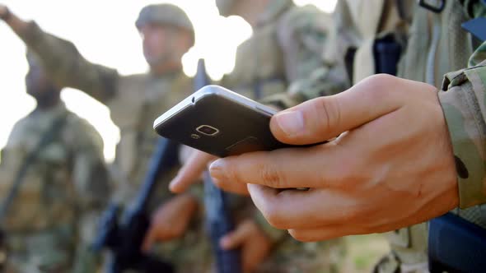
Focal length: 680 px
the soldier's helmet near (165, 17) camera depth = 3.16 m
